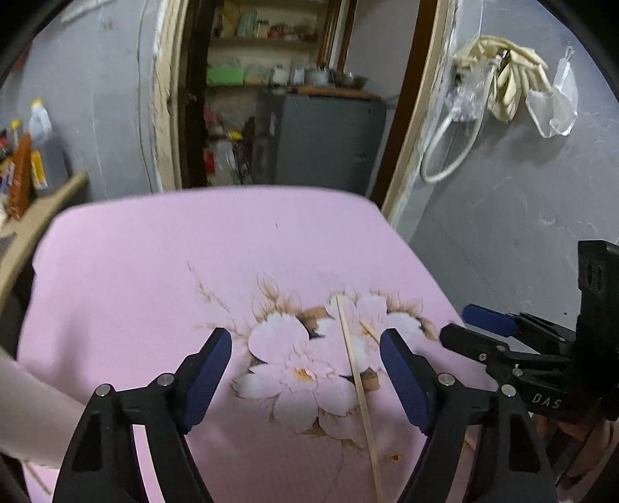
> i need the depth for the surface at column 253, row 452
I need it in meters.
0.118 m.
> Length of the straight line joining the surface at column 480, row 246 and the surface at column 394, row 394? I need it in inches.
24.9 in.
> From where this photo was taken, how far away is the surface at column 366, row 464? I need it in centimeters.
11.7 cm.
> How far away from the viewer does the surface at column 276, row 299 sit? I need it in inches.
8.5 in.
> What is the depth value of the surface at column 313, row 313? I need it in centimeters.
21.2 cm.
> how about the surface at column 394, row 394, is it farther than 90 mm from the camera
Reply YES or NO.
YES.
